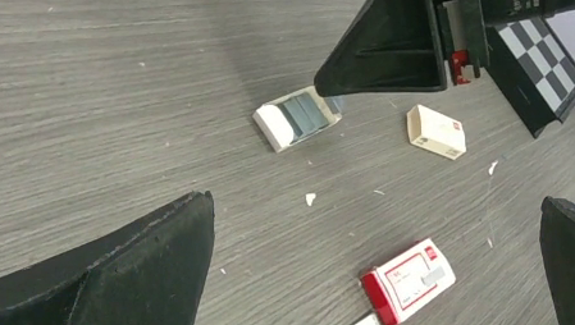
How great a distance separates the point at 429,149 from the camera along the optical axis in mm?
461

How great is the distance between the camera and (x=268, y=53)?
0.408 m

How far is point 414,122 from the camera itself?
45.7cm

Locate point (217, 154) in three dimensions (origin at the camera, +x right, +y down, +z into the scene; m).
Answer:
(-0.040, -0.005, 0.343)

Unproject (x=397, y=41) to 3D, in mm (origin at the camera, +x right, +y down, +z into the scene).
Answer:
(61, -67, 300)

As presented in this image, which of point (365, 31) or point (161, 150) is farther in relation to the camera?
point (161, 150)

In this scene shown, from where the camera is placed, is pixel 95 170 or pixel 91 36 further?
pixel 91 36

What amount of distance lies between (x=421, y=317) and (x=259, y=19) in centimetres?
24.5

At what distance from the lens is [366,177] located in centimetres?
40.6

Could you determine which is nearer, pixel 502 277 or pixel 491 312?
pixel 491 312

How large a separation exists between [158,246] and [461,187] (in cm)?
39.0

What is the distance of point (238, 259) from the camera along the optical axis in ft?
1.047

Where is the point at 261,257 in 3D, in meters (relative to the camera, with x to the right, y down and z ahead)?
(-0.013, 0.055, 0.327)

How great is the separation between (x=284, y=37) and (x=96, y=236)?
0.212 m

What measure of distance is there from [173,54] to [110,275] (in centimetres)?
27.5

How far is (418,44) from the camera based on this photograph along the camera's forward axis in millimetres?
297

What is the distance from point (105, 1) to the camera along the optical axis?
0.348 meters

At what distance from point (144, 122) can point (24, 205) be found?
7.7cm

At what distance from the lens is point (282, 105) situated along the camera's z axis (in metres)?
0.369

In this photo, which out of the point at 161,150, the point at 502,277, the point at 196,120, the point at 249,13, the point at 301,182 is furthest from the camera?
the point at 502,277

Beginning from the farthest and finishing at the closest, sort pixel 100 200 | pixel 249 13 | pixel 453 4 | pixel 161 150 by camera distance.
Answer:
pixel 249 13 > pixel 161 150 > pixel 100 200 > pixel 453 4

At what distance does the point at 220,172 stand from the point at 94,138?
7.1 centimetres

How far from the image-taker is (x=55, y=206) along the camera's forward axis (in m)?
0.280
